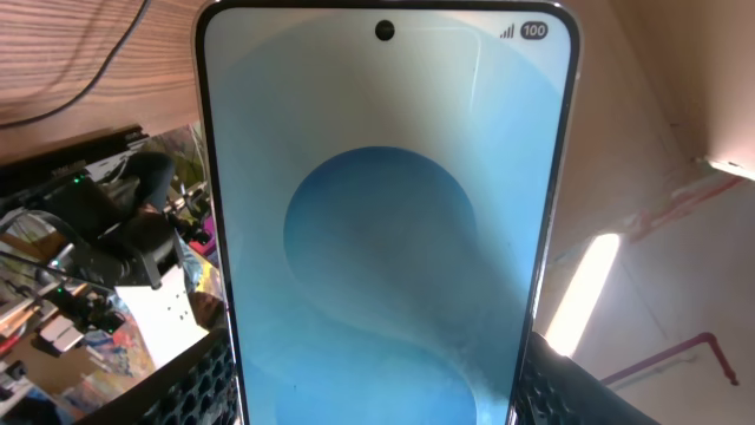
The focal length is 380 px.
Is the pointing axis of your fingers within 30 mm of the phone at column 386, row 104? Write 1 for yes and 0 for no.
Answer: 0
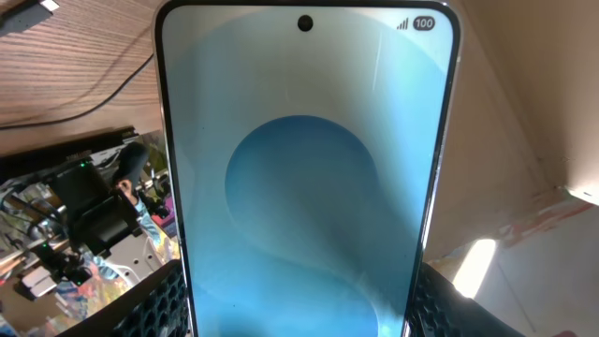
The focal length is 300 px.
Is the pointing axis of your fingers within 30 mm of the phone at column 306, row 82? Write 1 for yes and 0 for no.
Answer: 0
